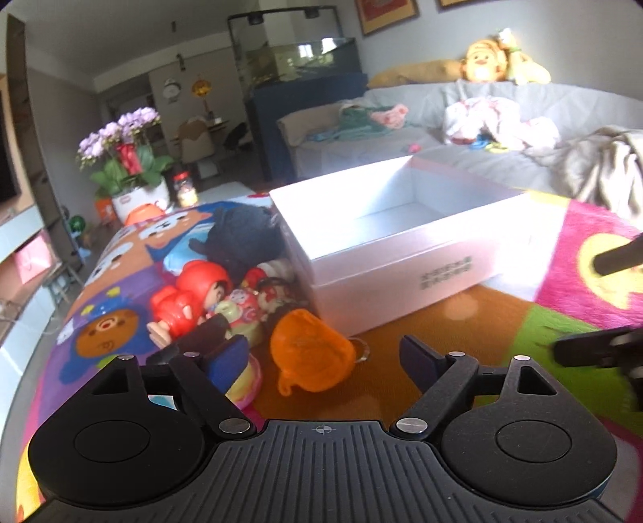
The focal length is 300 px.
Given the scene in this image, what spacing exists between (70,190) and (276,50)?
2.559 meters

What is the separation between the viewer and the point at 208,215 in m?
0.488

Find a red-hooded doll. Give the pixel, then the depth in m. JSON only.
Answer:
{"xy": [193, 297], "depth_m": 0.233}

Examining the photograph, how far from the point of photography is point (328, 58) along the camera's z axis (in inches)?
84.79

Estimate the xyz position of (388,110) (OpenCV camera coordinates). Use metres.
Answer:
(0.395, -0.930, 1.615)

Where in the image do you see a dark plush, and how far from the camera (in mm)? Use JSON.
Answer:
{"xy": [240, 237], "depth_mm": 260}

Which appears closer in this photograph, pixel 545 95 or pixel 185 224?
pixel 185 224

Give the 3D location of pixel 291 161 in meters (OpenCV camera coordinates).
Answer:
(-0.230, -0.773, 2.147)

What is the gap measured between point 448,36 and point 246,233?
1.877 metres

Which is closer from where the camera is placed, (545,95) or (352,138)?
(545,95)

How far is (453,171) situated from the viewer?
0.296 m

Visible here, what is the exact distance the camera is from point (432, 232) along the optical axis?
192 millimetres

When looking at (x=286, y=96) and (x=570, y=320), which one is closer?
(x=570, y=320)

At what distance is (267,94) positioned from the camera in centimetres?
191.4

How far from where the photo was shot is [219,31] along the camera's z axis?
3761 mm

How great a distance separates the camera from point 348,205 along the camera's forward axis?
1.199 feet

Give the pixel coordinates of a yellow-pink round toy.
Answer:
(245, 381)

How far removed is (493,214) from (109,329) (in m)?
0.380

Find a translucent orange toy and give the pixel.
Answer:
(311, 357)

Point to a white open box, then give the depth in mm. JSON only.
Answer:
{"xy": [402, 257], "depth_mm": 192}

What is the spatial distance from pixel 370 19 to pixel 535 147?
72.97 inches

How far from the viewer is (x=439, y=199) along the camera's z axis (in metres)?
0.345
